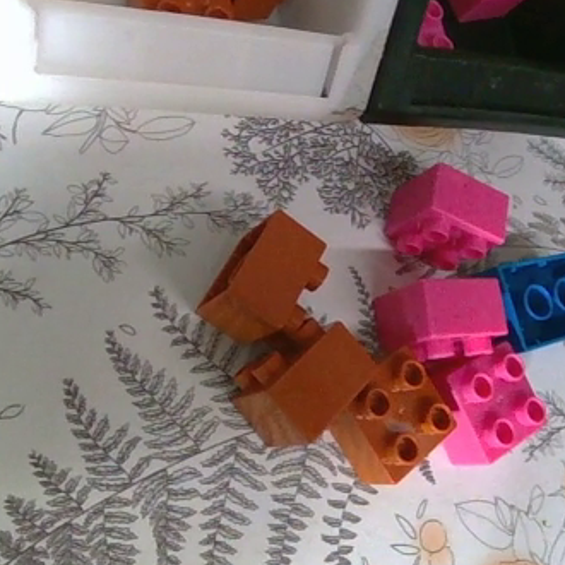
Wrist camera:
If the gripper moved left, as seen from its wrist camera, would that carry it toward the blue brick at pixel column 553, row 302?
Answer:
no
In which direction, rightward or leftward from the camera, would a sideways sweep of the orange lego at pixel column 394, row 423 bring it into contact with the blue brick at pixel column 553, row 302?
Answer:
rightward
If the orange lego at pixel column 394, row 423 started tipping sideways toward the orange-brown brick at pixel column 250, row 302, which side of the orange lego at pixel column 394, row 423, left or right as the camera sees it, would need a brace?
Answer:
left
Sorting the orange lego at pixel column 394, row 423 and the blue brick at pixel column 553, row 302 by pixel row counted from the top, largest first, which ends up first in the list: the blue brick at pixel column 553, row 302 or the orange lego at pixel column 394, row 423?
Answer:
the orange lego
